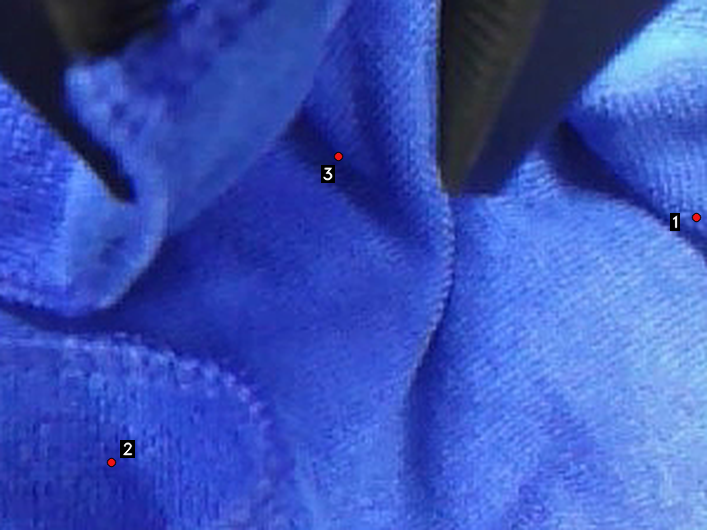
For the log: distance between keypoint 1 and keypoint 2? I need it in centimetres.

Roughly 9.1 cm in a straight line.

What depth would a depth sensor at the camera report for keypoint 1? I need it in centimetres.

17.3 cm or so.

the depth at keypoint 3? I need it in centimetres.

Estimated at 16.9 cm.

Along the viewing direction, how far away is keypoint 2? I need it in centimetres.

It's 15.4 cm away.

